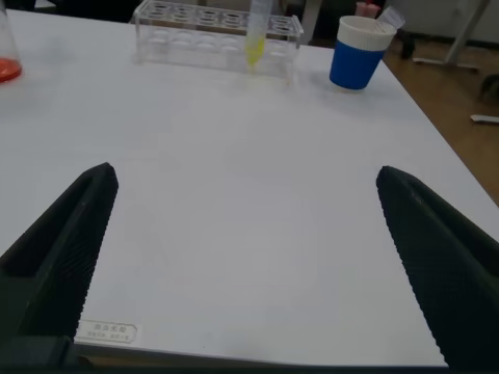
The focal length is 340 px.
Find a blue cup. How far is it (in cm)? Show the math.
Pixel: (366, 34)
Edge pixels: (335, 49), (380, 57)
Apparent size = √((380 − 335)² + (57 − 49)²) = 46 px
Real size ≈ 6.2 cm
Depth = focal length × real size / apparent size = 340 × 6.2 / 46 = 45.8 cm
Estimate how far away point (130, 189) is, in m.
0.32
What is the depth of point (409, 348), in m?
0.23
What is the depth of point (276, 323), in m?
0.23
